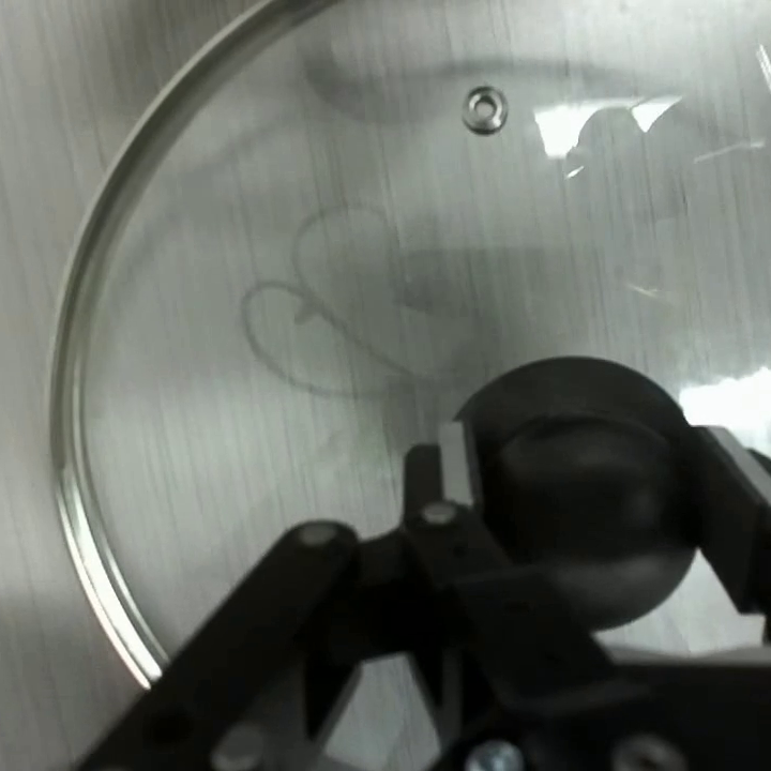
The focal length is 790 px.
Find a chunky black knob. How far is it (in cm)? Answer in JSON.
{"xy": [578, 426], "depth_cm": 15.5}
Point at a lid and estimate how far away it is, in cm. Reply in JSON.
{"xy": [440, 191], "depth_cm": 21.8}
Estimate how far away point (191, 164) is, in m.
0.219
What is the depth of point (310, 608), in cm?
10.3
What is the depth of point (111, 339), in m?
0.225
